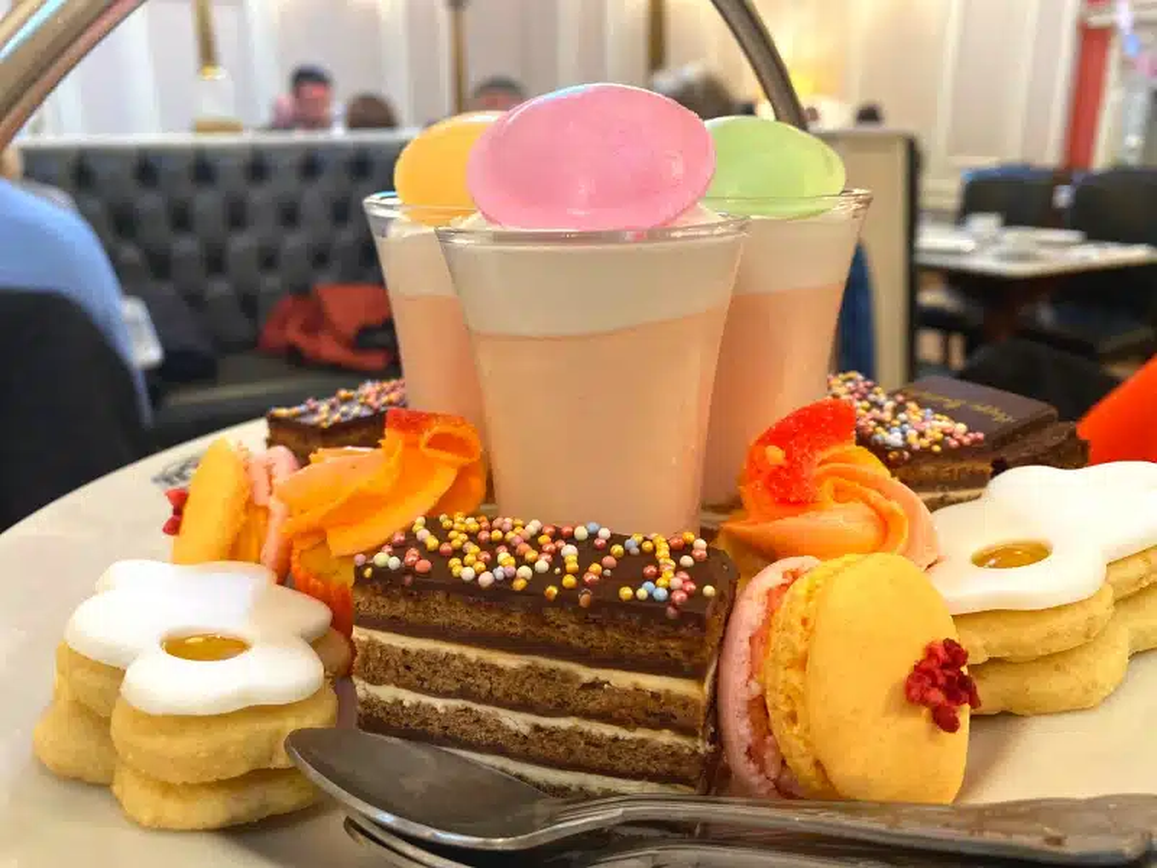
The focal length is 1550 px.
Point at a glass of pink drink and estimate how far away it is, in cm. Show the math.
Pixel: (598, 366)
Edge pixels: (589, 233), (609, 525)
Apparent size = √((609 - 589)² + (525 - 233)²) = 293 px
Real size ≈ 4.4 cm
Depth = focal length · real size / apparent size = 1550 · 4.4 / 293 = 23.3 cm
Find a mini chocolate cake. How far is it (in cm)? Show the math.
Pixel: (547, 650)
Edge pixels: (356, 615), (712, 682)
Apparent size = √((712 - 356)² + (682 - 615)²) = 362 px
Real size ≈ 5.1 cm
Depth = focal length · real size / apparent size = 1550 · 5.1 / 362 = 21.8 cm
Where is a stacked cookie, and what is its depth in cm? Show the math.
Pixel: (190, 692)
Edge pixels: (33, 741), (329, 645)
Apparent size = √((329 - 33)² + (741 - 645)²) = 311 px
Real size ≈ 4.4 cm
Depth = focal length · real size / apparent size = 1550 · 4.4 / 311 = 21.9 cm
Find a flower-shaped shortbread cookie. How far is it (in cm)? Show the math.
Pixel: (207, 618)
Edge pixels: (71, 621), (317, 656)
Apparent size = √((317 - 71)² + (656 - 621)²) = 248 px
Real size ≈ 3.7 cm
Depth = focal length · real size / apparent size = 1550 · 3.7 / 248 = 23.1 cm
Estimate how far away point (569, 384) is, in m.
0.233
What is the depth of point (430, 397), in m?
0.273
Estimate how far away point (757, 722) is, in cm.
21.6
